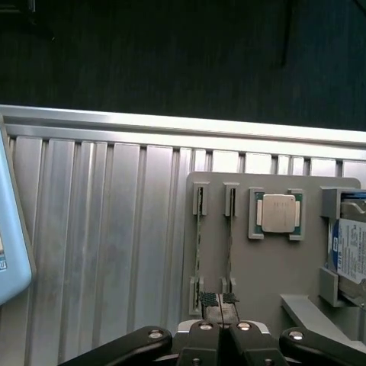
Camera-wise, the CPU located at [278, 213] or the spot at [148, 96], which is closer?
the CPU located at [278, 213]
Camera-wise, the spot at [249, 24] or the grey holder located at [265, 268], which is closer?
the grey holder located at [265, 268]
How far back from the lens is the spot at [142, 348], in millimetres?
approximately 92 millimetres
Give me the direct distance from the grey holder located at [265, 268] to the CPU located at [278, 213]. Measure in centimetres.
approximately 6.8 centimetres
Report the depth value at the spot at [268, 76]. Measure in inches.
approximately 47.9 inches
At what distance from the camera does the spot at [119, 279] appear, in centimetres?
approximately 36.3 centimetres
